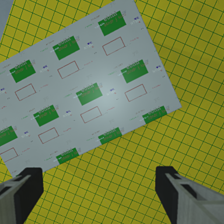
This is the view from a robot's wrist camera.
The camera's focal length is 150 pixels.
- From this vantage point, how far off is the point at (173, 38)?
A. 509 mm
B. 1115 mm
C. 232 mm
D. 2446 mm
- C. 232 mm
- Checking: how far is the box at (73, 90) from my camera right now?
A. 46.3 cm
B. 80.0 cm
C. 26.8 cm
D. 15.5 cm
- D. 15.5 cm
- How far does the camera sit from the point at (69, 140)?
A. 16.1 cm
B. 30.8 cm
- A. 16.1 cm
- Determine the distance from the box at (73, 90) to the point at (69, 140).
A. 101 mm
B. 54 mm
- B. 54 mm
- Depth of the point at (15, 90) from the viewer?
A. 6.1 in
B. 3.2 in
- A. 6.1 in
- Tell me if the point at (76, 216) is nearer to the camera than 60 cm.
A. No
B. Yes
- B. Yes
